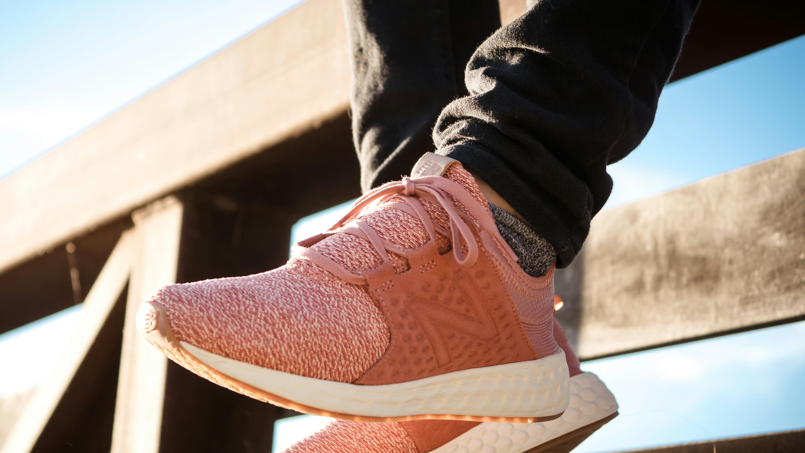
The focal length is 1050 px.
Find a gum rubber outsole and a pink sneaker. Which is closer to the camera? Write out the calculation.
Gum rubber outsole: pixel (196, 365), depth ≈ 60.5 cm
Pink sneaker: pixel (382, 317), depth ≈ 67.5 cm
Depths: 60.5 < 67.5
Closer to the camera: gum rubber outsole
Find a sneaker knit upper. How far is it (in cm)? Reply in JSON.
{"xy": [305, 300], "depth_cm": 64.6}
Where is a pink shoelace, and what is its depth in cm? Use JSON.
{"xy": [411, 207], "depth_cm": 69.1}
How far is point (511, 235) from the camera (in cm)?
71.1
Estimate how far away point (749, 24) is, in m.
0.890
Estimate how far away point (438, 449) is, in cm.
70.1
